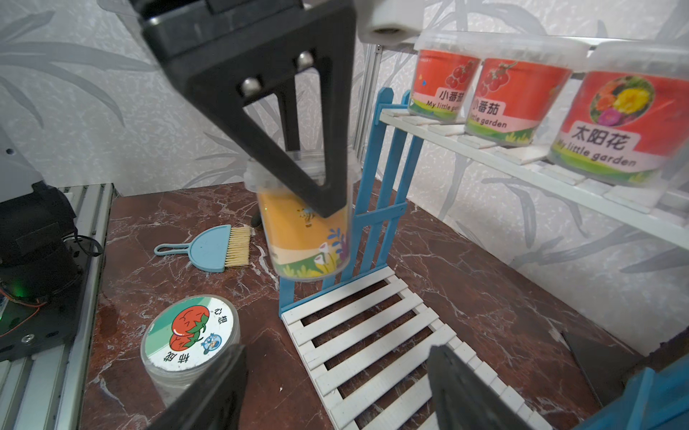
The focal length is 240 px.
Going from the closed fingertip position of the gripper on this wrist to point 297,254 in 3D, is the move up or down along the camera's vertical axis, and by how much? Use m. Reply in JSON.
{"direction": "up", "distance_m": 0.031}

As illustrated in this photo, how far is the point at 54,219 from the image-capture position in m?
0.302

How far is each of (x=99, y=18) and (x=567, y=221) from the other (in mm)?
975

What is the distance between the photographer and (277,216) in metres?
0.130

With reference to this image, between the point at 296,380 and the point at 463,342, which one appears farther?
the point at 463,342

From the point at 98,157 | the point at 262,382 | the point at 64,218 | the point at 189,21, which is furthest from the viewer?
the point at 98,157

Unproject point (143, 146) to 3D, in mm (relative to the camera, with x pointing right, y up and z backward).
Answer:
(-466, 160, -582)

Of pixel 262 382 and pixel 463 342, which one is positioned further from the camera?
pixel 463 342

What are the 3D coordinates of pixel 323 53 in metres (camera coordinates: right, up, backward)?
(-0.005, 0.053, -0.084)

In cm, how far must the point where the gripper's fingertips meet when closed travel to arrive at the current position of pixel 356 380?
24.7

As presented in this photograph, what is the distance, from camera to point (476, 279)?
1.607ft

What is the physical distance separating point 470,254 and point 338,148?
0.555 meters

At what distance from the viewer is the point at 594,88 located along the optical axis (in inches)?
5.80

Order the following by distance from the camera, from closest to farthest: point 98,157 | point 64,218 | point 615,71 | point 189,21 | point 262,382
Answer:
1. point 189,21
2. point 615,71
3. point 262,382
4. point 64,218
5. point 98,157

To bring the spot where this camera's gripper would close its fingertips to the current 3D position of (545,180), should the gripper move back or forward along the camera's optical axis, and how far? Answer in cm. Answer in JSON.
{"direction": "forward", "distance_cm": 6.4}

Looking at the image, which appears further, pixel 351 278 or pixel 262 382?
pixel 351 278

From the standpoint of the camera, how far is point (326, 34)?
0.080m

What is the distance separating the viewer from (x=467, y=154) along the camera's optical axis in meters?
0.198

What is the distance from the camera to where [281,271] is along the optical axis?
15.0cm

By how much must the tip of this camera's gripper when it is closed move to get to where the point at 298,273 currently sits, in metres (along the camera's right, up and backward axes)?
(-0.024, 0.019, -0.051)

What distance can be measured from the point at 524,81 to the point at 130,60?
692 millimetres

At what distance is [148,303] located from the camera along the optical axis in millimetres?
346

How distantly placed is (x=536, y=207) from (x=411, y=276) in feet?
1.023

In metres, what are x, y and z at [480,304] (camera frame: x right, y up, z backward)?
(0.260, -0.148, -0.436)

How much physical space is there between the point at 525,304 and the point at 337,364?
0.382m

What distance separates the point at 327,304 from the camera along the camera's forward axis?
0.367 meters
